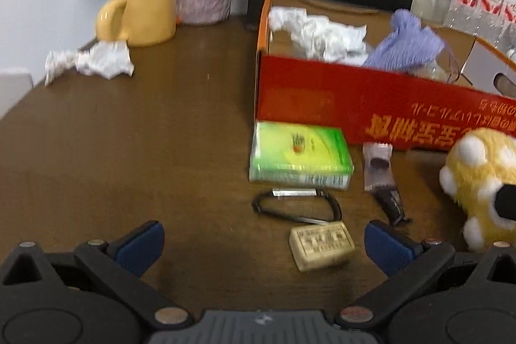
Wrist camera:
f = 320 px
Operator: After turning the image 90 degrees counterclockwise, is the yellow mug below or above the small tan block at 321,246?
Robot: below
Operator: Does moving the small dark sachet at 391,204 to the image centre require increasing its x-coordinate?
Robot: no
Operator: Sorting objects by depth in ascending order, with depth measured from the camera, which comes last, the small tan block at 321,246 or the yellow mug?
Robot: the yellow mug
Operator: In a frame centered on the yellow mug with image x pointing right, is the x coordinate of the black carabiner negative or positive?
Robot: positive
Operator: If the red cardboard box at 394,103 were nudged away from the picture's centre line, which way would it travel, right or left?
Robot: right
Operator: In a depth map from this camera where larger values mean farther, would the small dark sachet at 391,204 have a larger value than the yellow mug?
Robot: no
